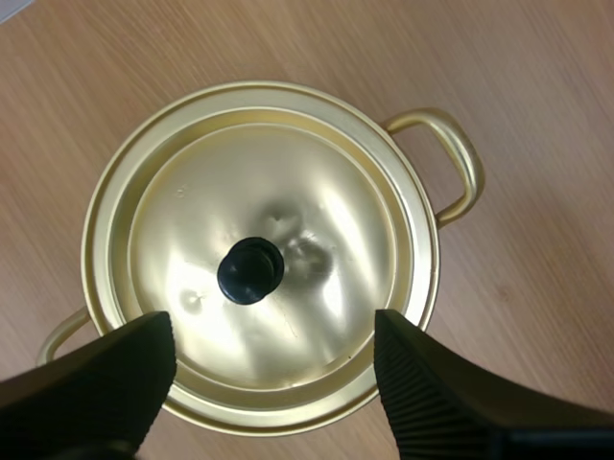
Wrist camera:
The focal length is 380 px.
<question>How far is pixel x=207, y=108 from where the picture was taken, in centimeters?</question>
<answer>about 18 cm</answer>
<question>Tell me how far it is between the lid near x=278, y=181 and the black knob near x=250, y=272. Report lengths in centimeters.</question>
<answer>about 5 cm</answer>
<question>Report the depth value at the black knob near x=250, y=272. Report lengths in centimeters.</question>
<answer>about 15 cm</answer>
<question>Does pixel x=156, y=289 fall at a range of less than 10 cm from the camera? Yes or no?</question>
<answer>no</answer>
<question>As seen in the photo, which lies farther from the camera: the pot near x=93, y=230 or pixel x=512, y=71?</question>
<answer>pixel x=512, y=71</answer>
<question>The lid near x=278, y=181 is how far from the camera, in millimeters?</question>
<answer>about 181 mm</answer>
